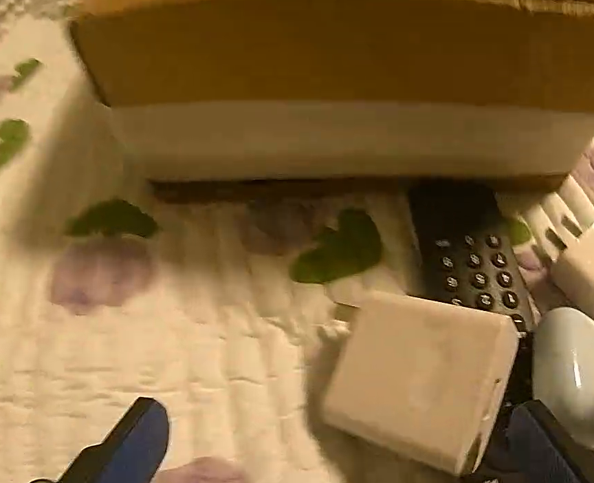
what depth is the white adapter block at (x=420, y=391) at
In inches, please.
4.5
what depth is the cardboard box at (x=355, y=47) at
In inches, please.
4.9
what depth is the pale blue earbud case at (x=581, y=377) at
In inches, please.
4.4
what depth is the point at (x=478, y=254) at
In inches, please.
6.3
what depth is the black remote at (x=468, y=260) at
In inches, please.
6.3
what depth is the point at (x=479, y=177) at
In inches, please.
7.1
